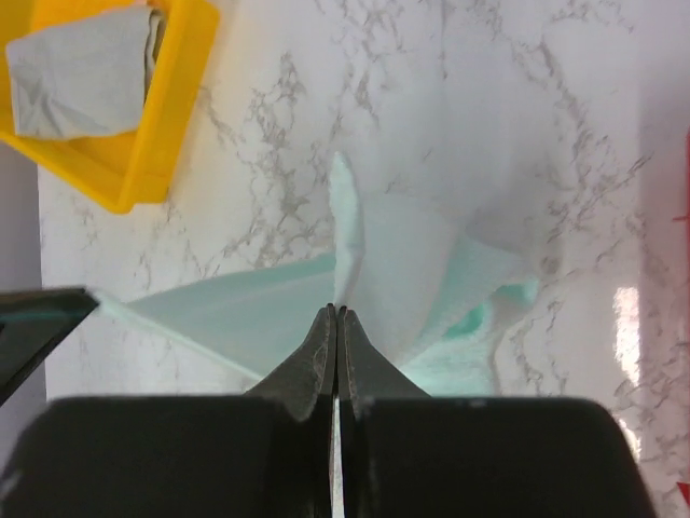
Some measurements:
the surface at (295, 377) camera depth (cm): 8.7
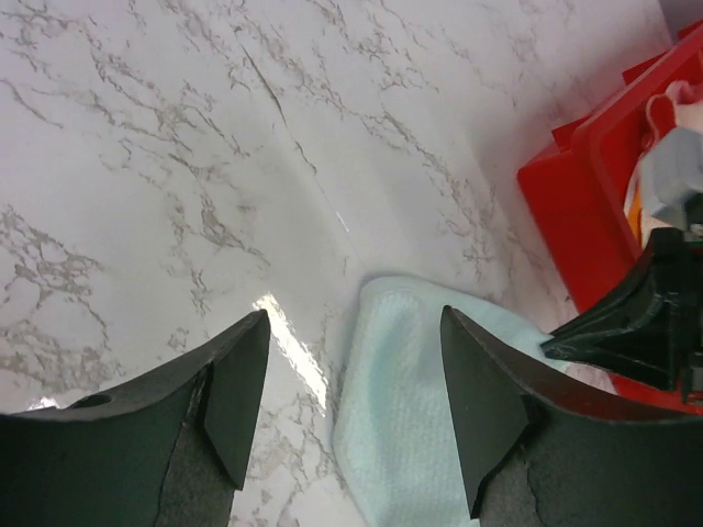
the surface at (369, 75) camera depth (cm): 29.9
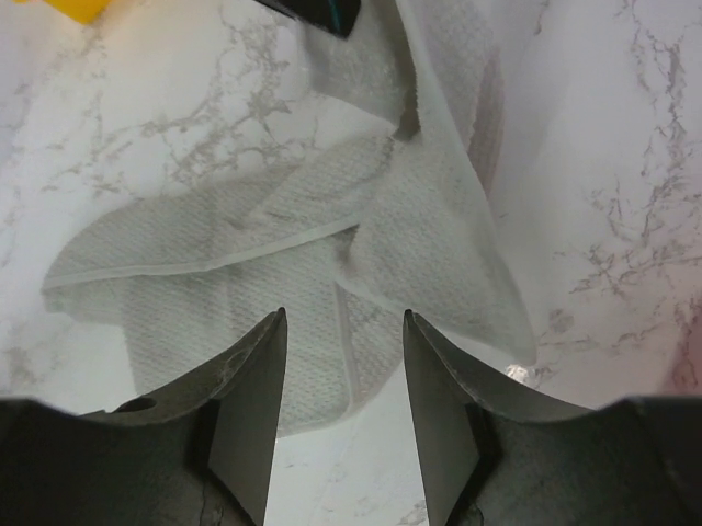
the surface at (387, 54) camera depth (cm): 14.8
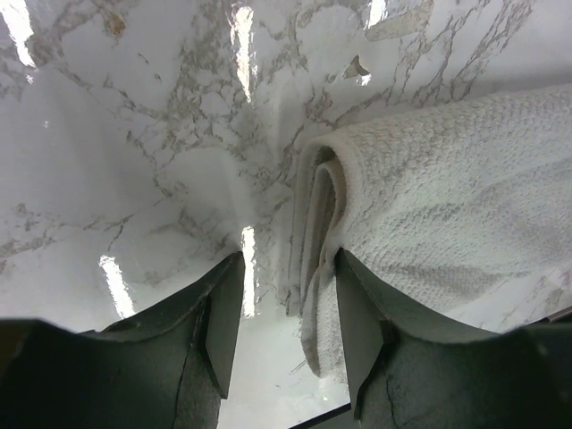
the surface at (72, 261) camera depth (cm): 12.0
